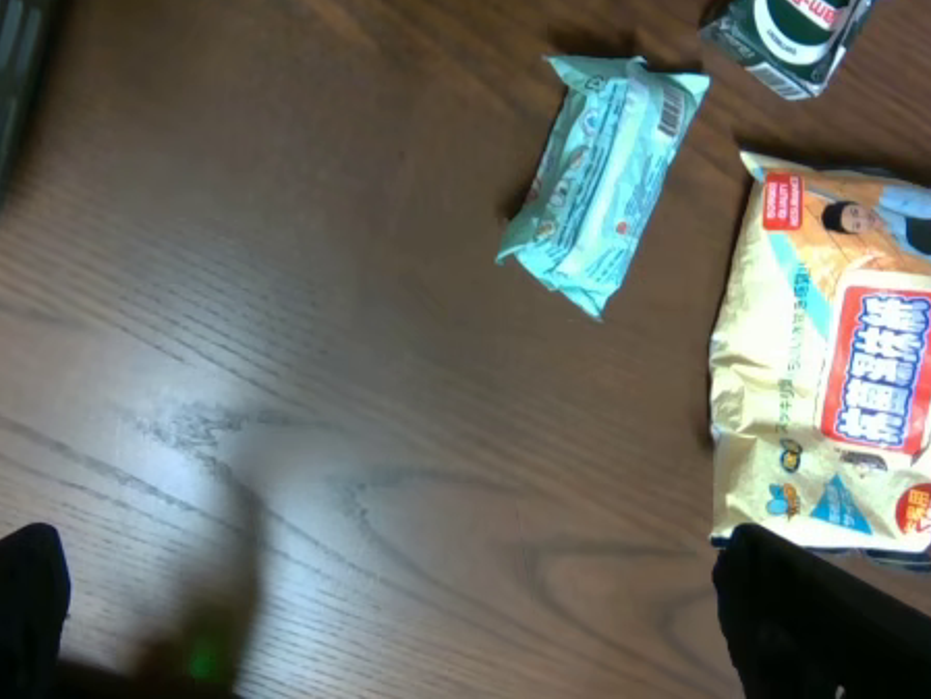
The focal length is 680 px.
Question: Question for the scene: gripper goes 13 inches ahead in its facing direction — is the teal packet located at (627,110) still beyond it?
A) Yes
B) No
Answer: B

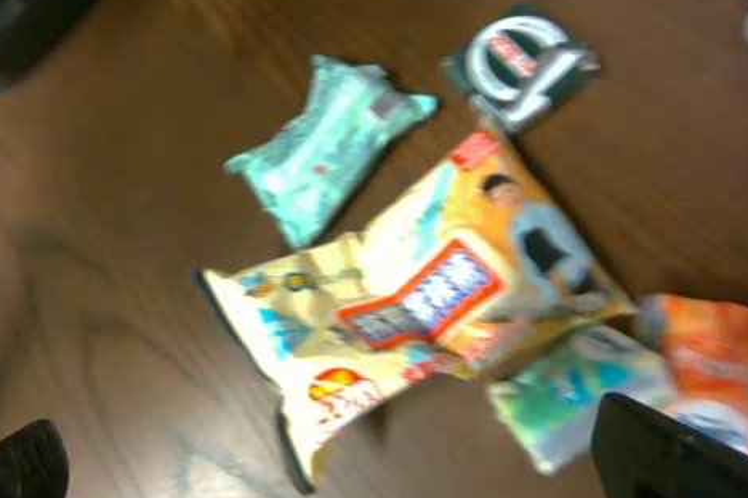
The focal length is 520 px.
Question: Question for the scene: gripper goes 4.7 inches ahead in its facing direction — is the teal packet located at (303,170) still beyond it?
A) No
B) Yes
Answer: B

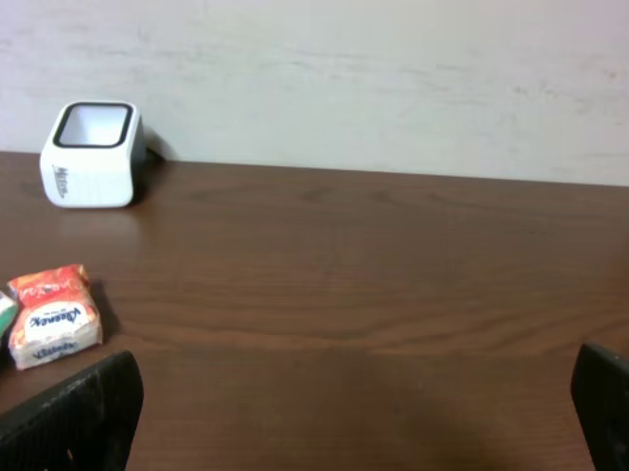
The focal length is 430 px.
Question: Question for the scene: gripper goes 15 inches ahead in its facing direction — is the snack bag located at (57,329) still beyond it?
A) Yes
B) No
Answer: B

